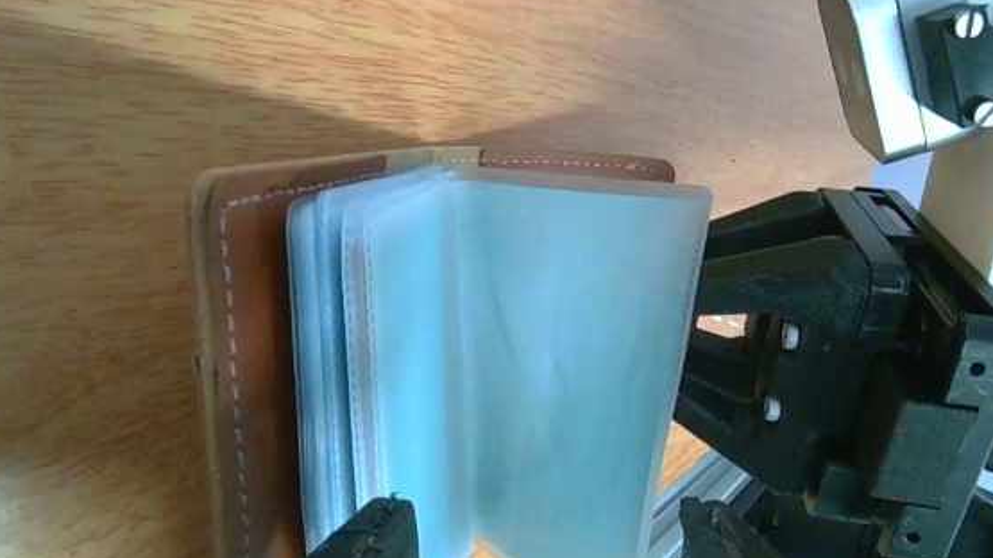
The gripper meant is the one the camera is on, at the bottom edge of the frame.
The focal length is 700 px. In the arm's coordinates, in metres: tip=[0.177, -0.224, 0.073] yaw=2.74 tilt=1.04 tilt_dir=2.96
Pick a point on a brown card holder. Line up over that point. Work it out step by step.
Brown card holder: at (237, 215)
Where the gripper would land: (333, 456)
Error right in the image ≈ -0.004 m
Error up in the image ≈ 0.040 m
Image right, in the arm's axes = (cos(yaw), sin(yaw)) = (cos(2.74), sin(2.74)) = (-0.920, 0.391)
Image up, in the arm's axes = (-sin(yaw), cos(yaw)) = (-0.391, -0.920)
Move = error right × image right + error up × image up = -0.004 × (-0.920, 0.391) + 0.040 × (-0.391, -0.920) = (-0.012, -0.038) m
Target = tip + move = (0.177, -0.224) + (-0.012, -0.038) = (0.165, -0.262) m
Length of the move = √((-0.012)² + (-0.038)²) = 0.040 m
Lined up before the move (within 0.02 m)? 0.040 ≥ 0.02, so no
